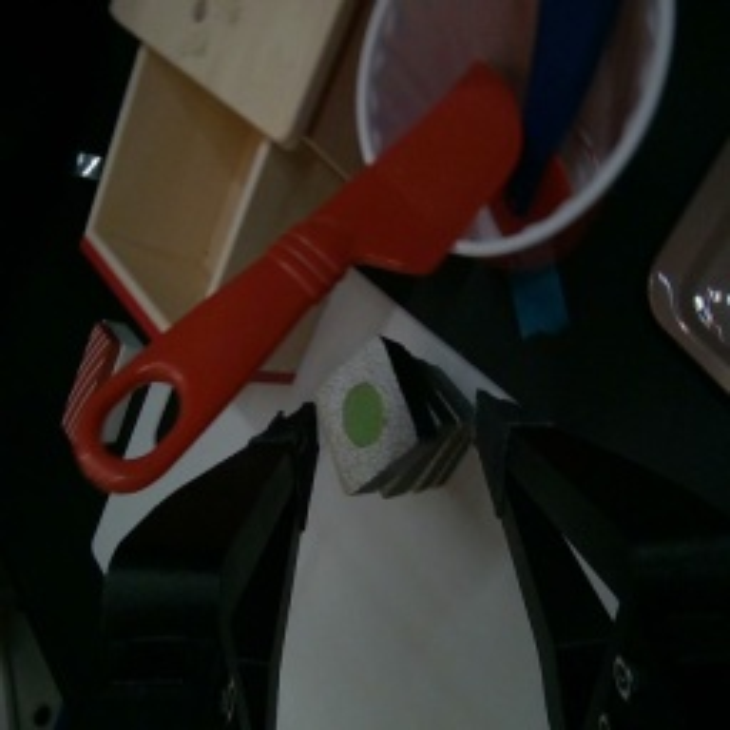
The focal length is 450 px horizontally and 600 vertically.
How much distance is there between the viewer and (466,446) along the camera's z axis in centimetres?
22.8

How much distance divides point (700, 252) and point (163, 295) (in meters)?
0.291

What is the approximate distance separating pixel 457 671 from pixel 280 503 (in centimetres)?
17.4

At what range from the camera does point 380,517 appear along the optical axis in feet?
0.838

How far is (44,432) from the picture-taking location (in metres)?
0.411

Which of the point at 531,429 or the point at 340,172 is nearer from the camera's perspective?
the point at 531,429

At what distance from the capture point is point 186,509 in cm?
8.4

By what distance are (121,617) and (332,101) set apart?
204mm

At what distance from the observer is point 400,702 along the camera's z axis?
24.7 centimetres

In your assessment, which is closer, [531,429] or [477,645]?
[531,429]

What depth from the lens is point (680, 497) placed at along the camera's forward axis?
7.9cm

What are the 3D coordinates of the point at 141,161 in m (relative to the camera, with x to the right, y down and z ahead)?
(-0.149, -0.101, 0.290)

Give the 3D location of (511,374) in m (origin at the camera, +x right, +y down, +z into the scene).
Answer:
(0.073, 0.003, 0.226)

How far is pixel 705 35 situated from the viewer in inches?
7.69

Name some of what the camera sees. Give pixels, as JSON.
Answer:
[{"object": "sushi roll", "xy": [366, 423]}]

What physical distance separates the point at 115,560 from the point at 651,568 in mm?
86

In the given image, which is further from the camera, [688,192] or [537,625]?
[688,192]

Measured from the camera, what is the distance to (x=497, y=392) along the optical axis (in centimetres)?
22.9
